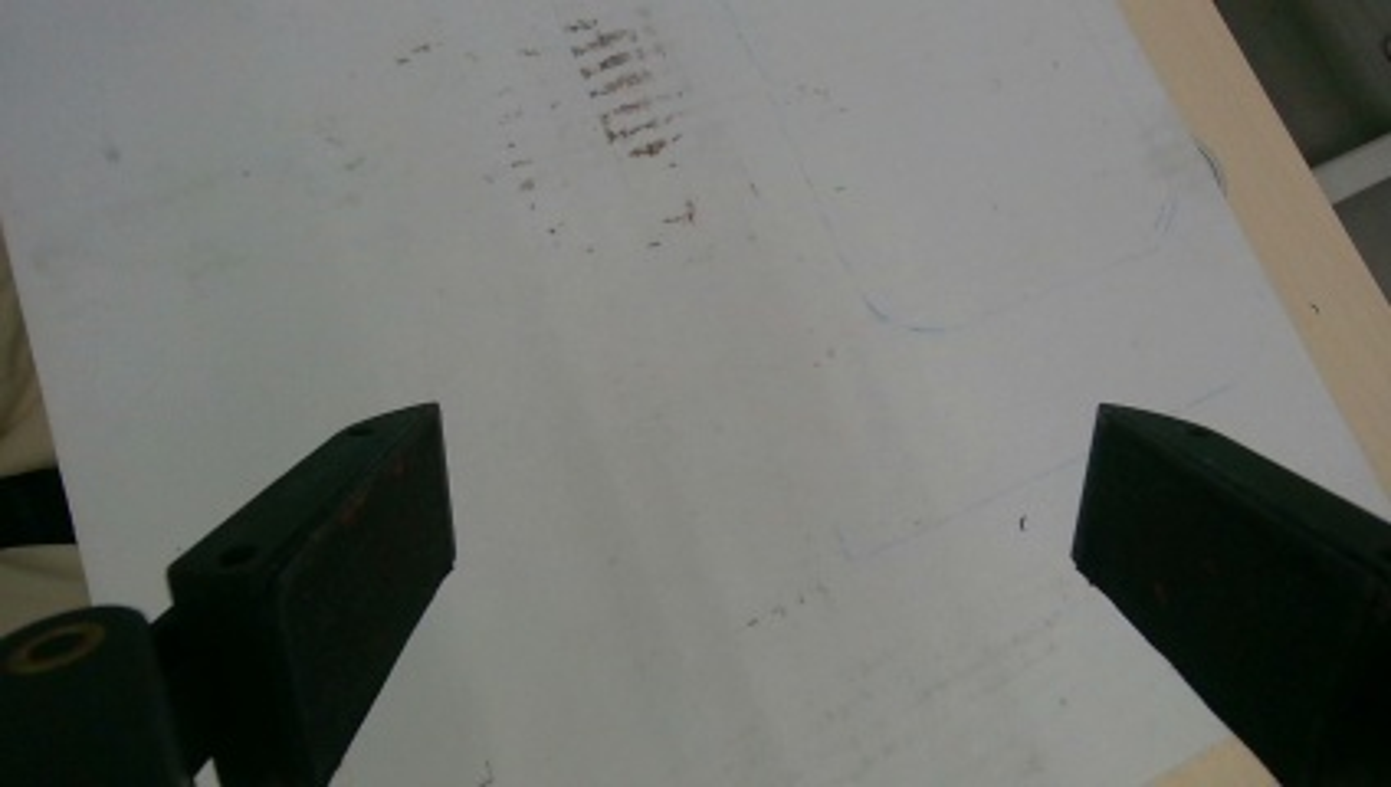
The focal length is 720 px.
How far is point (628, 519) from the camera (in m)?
0.27
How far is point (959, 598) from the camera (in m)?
0.28
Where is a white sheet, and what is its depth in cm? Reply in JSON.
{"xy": [762, 526], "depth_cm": 27.7}
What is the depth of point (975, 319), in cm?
31.3
